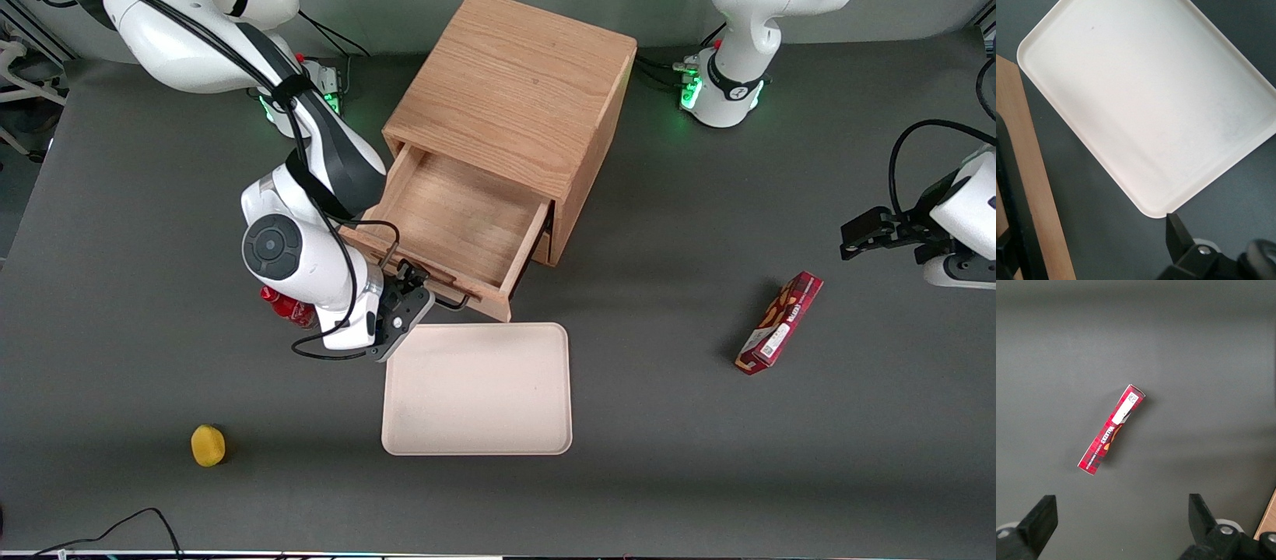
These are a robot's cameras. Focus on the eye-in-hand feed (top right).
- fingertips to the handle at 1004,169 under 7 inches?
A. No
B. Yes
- B. Yes
